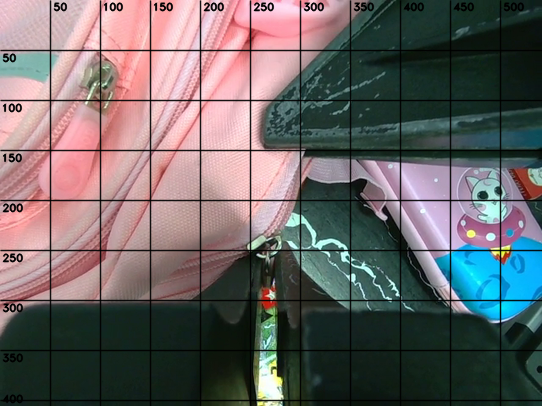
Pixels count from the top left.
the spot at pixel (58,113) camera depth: 5 inches
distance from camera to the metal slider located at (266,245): 5 inches
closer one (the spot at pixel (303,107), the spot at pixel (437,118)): the spot at pixel (437,118)
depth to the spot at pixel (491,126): 3 inches
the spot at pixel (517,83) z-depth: 3 inches
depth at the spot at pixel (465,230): 10 inches
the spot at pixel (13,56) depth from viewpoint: 5 inches
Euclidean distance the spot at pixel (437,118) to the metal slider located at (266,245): 3 inches
